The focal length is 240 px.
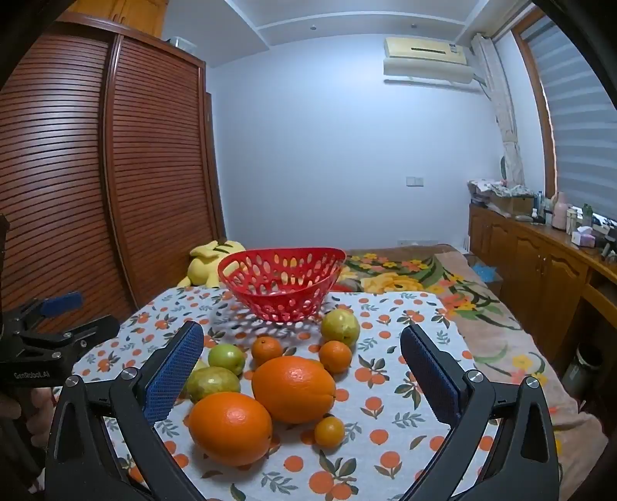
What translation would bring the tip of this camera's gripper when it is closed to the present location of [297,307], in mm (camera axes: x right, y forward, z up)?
(-8, 257, -50)

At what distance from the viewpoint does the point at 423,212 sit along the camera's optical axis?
205.3 centimetres

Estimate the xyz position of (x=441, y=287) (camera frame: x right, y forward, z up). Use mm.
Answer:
(670, 994, -154)

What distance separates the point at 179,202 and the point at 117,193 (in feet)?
1.340

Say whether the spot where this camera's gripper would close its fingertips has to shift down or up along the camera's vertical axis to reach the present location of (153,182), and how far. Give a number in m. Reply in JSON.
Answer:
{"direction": "up", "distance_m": 0.377}

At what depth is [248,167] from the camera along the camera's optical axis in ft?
7.499

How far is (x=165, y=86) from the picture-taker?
862mm

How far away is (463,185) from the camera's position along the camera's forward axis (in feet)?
6.075

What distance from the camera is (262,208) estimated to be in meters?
2.404

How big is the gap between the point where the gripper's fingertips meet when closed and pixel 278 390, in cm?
12.4

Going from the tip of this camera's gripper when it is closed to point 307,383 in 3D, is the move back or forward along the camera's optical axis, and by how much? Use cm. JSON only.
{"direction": "forward", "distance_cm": 8.1}

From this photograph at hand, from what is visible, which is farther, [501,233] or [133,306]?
[501,233]

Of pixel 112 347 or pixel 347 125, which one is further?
pixel 347 125

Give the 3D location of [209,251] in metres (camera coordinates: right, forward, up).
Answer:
(-0.469, 1.138, 0.019)

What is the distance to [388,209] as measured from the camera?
212.6 centimetres

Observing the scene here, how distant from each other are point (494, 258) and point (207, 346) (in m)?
2.040

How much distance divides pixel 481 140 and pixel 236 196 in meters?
2.637

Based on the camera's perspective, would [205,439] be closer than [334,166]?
Yes

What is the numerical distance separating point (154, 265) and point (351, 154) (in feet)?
6.085

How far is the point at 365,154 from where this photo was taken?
2.003 m

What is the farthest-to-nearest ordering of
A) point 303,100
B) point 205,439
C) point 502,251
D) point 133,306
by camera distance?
point 303,100 → point 502,251 → point 133,306 → point 205,439

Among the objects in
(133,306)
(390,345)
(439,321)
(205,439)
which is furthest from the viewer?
(133,306)

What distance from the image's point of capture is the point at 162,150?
94.6 cm

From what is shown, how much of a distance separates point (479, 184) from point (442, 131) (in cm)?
61.1

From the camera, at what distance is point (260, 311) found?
40.1 cm

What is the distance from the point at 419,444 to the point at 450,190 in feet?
7.624

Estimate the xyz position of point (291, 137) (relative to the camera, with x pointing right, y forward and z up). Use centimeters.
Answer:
(-10.5, 209.5, 114.1)
